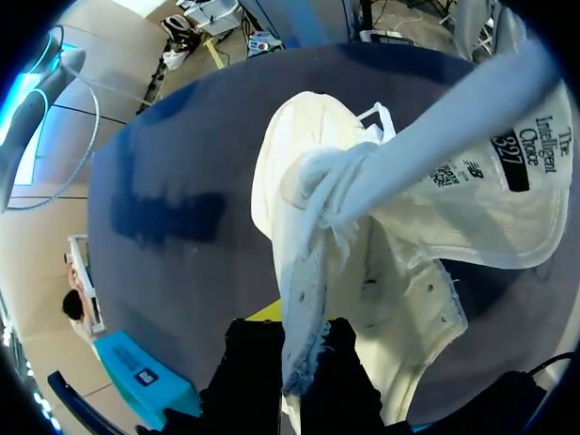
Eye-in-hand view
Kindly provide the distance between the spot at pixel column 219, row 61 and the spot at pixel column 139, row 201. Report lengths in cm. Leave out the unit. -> 159.2
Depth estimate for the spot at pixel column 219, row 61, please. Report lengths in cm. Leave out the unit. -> 121.5
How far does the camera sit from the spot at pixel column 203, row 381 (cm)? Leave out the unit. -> 27.9
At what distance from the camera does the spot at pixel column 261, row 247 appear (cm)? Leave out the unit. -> 23.4
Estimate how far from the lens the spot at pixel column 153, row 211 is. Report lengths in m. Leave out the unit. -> 0.305
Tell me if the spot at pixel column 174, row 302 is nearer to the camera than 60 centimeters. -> Yes
